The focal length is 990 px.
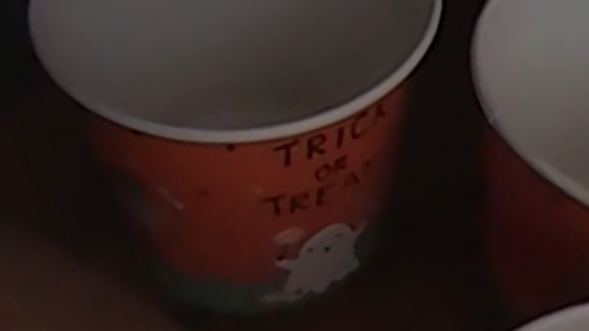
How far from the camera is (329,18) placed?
500 mm

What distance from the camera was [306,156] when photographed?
36.5cm

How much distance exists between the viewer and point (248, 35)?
49.9 centimetres

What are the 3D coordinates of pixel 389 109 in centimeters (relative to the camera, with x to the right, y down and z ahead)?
(3.7, -2.2, 38.2)

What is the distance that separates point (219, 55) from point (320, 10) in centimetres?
5.6

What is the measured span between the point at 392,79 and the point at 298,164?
0.05 m

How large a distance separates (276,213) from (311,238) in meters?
0.03

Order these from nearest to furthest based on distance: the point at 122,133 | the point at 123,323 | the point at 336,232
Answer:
1. the point at 123,323
2. the point at 122,133
3. the point at 336,232

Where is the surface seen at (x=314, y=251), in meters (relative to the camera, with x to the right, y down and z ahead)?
(0.008, 0.036, 0.423)

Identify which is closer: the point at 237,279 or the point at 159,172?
the point at 159,172

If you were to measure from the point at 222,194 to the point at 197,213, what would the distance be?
20 mm

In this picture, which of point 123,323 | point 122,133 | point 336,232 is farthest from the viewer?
point 336,232

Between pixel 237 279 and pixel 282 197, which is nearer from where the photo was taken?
pixel 282 197

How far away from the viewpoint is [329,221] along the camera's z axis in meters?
0.41

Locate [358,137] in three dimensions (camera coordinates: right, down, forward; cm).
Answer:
(2.4, -1.0, 37.4)

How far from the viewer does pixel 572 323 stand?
0.943ft

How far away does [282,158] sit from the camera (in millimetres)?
362

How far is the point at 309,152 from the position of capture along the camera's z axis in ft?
1.19

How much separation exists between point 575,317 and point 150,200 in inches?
6.95

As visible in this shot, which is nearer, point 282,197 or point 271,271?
point 282,197

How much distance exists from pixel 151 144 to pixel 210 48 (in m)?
0.15

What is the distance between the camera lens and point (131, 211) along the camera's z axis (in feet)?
1.32

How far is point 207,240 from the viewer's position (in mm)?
408
